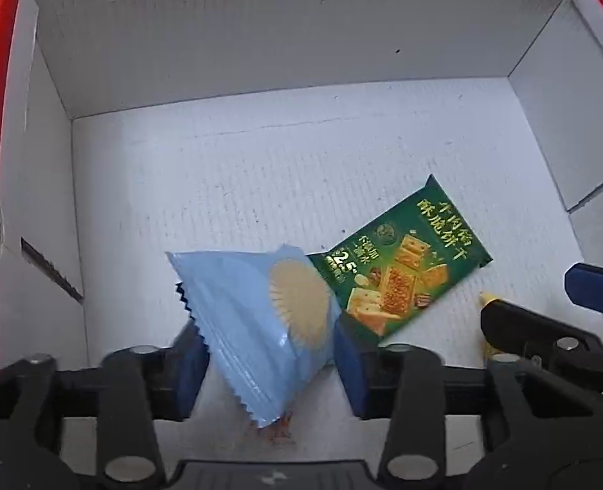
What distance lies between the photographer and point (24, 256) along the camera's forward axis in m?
0.130

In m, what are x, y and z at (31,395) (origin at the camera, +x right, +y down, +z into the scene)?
(-0.050, 0.029, 0.077)

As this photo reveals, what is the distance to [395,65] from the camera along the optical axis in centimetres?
25.8

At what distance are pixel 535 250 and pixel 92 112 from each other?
0.835 ft

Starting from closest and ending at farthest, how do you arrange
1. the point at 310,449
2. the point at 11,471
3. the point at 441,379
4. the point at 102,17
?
the point at 11,471, the point at 441,379, the point at 102,17, the point at 310,449

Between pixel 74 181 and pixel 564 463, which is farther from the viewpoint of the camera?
pixel 74 181

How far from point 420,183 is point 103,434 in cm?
21.7

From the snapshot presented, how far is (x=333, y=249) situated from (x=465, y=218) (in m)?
0.083

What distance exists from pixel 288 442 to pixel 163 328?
0.074 m

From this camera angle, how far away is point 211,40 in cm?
20.8

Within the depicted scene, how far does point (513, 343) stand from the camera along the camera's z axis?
0.171 meters

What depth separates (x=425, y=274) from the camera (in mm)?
219

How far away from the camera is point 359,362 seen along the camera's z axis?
0.109 meters

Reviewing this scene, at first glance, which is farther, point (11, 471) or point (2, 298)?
point (2, 298)

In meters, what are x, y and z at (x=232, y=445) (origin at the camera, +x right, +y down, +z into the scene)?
(-0.029, 0.087, 0.193)

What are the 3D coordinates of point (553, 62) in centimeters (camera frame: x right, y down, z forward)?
(15.2, -10.5, 24.3)

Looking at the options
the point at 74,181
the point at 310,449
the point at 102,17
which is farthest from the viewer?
the point at 74,181

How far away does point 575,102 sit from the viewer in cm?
23.5

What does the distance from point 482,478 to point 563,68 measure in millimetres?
258

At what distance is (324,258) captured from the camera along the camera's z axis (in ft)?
0.712

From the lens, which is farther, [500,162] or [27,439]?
[500,162]

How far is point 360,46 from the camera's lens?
23.8cm

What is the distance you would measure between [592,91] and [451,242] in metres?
0.119
